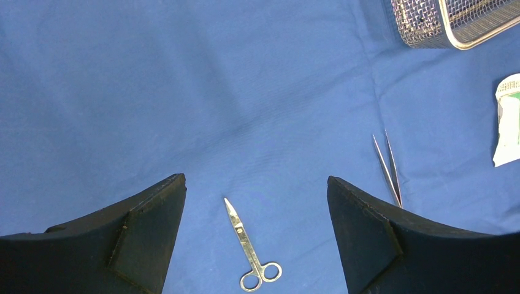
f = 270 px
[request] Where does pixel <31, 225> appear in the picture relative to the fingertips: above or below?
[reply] Below
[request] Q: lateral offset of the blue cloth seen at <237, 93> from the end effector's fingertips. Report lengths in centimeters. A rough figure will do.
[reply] 2 centimeters left
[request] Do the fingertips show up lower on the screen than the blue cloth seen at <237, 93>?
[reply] Yes
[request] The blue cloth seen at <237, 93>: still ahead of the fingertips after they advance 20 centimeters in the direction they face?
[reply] No
